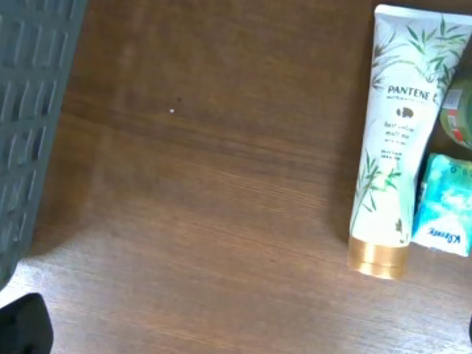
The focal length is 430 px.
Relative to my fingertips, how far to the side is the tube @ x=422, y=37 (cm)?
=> right: 12.1 cm
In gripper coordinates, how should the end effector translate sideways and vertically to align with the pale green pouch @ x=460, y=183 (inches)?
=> right: 6.1 in, then down: 3.5 in
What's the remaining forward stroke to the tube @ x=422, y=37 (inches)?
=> about 10.4 in
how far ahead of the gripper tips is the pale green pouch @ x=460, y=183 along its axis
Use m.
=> about 0.224 m
